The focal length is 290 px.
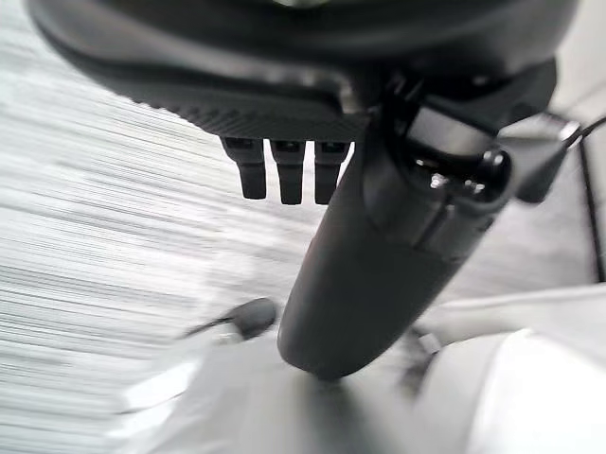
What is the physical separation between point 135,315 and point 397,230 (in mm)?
624

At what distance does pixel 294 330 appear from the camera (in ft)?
0.346

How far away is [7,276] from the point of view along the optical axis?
50.6 centimetres

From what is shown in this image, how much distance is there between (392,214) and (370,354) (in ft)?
0.198

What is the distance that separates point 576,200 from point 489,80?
134.4cm

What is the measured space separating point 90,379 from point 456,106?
0.696m

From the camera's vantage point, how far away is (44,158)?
55.1 cm

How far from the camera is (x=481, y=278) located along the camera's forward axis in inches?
32.43

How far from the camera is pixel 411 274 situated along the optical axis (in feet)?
0.234

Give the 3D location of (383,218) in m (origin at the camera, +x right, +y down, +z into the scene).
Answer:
(0.015, -0.004, 0.063)

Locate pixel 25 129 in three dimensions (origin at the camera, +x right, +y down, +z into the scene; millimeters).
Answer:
(-568, -212, 550)

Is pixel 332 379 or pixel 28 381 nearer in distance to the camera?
pixel 332 379

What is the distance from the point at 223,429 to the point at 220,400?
0.049 meters

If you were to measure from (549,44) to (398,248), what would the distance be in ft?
0.147

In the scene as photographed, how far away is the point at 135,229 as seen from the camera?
572 mm

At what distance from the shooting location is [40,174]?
21.45 inches

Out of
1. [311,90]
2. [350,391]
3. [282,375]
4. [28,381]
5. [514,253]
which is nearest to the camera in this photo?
[311,90]

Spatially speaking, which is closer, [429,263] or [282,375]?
[429,263]

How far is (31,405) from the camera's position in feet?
1.605

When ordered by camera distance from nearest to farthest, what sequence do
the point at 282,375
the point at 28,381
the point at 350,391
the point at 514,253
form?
the point at 350,391 → the point at 282,375 → the point at 28,381 → the point at 514,253

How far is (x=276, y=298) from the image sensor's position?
0.627 meters

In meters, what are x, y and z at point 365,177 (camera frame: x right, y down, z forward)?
(0.011, -0.013, 0.063)
